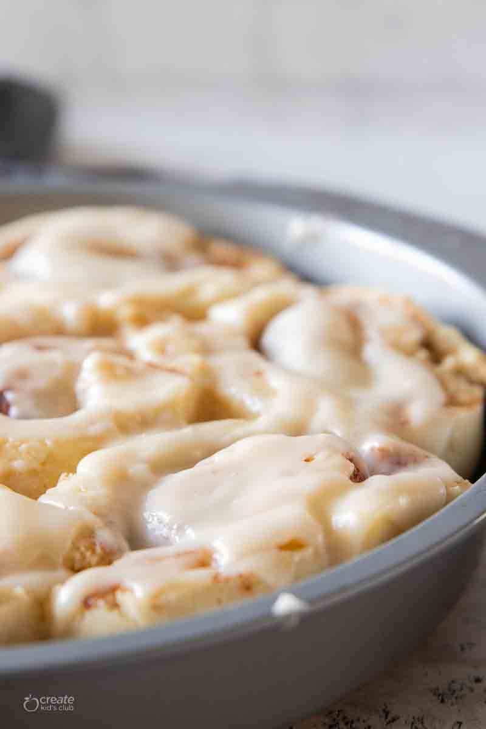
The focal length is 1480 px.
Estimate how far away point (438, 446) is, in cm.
36.2
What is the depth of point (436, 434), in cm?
36.2
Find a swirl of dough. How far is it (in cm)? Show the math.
Pixel: (256, 527)
Opposite edges: (52, 605), (434, 457)
Span in pixels = sqrt((434 - 52)^2 + (605 - 457)^2) = 410 px
Physical span ≈ 8.5 cm
Distance = focal length * physical span / span in pixels = 1480 * 8.5 / 410 = 30.7 cm
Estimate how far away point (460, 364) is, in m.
0.398
